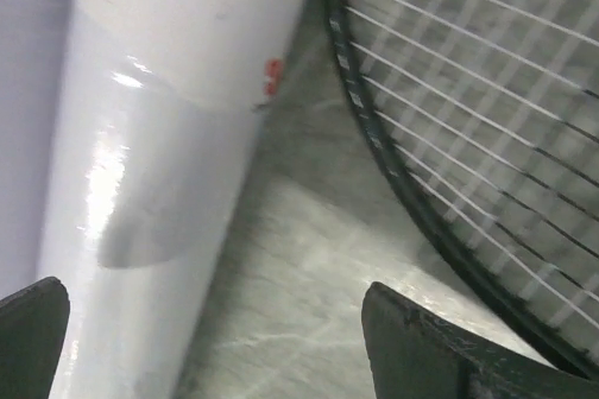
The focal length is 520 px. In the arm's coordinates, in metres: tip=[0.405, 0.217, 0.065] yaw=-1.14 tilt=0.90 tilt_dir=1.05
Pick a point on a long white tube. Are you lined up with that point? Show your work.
Long white tube: pixel (188, 4)
Spot straight below the gripper: (301, 252)
Offset right in the picture ~ -0.002 m
Offset up in the picture ~ 0.076 m
Picture right, in the arm's axes = (cos(yaw), sin(yaw)) = (cos(-1.14), sin(-1.14)) = (0.418, -0.909)
Picture up, in the arm's axes = (-sin(yaw), cos(yaw)) = (0.909, 0.418)
Move = offset right * picture right + offset up * picture up = -0.002 * (0.418, -0.909) + 0.076 * (0.909, 0.418) = (0.068, 0.034) m
Goal = tip + move = (0.405, 0.217) + (0.068, 0.034) = (0.473, 0.251) m
Distance to move = sqrt(0.068**2 + 0.034**2) = 0.076 m
Lined up (within 0.02 m)? 0.076 >= 0.02, so no
